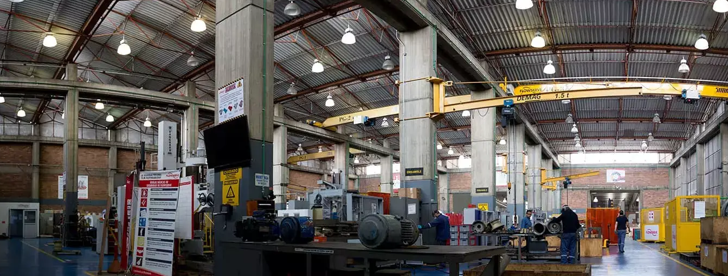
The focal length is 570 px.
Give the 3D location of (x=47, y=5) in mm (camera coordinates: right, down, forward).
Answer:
(-11579, -4839, 21030)

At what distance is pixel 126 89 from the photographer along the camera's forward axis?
84.9ft

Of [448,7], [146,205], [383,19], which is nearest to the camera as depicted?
[146,205]

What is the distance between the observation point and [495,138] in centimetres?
2545

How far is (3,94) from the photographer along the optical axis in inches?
1040

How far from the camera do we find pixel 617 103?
33859 mm

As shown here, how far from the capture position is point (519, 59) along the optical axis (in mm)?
25069

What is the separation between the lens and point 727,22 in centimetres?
2037

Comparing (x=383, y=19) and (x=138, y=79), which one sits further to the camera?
(x=138, y=79)

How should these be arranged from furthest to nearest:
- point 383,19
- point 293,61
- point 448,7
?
point 293,61 > point 448,7 > point 383,19

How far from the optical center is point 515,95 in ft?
70.7

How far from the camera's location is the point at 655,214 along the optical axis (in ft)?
100

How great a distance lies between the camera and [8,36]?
24.6m

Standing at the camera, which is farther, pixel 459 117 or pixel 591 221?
pixel 459 117

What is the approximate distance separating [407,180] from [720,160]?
71.0 ft

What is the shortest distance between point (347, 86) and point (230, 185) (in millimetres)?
19469

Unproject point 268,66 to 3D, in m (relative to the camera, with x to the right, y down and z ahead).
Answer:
(-1.74, -1.30, 10.38)

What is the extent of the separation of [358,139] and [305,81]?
906 centimetres

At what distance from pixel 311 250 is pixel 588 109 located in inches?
1256

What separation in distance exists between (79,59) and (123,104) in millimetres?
2803

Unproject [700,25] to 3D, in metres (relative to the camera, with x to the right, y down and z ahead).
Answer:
(12.35, -4.14, 20.70)

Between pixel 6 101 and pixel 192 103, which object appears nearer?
pixel 192 103

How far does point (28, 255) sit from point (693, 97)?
75.8 ft
